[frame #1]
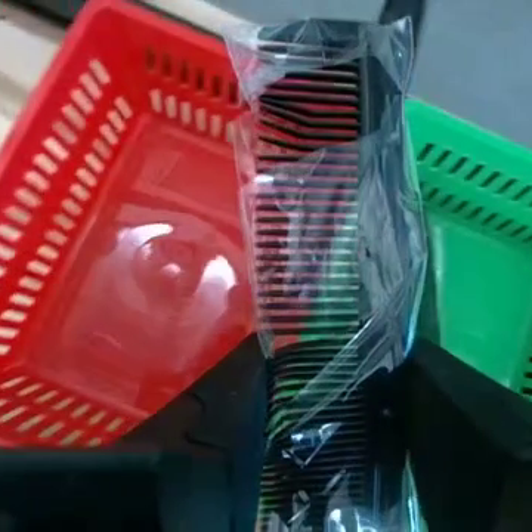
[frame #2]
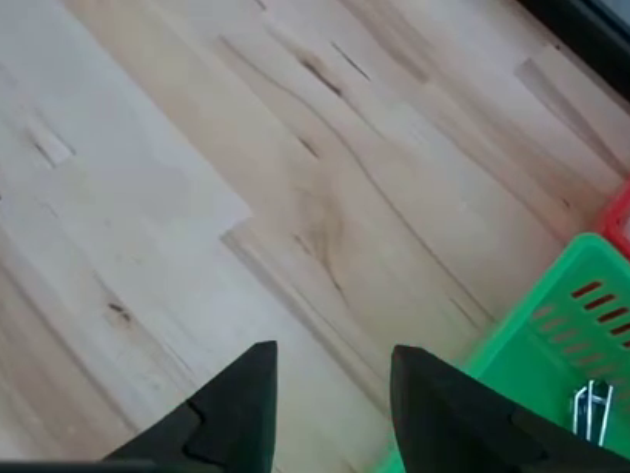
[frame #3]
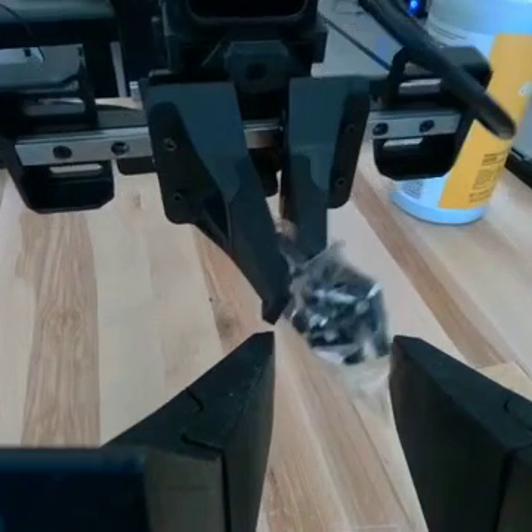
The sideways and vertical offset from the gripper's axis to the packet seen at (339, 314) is 0.003 m right and 0.000 m up.
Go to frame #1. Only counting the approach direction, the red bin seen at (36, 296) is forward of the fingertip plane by 0.083 m.
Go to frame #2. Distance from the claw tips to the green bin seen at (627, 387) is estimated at 0.174 m.
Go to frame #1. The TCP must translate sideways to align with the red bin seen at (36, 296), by 0.112 m left.
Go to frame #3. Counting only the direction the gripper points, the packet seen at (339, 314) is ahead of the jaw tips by 0.019 m.
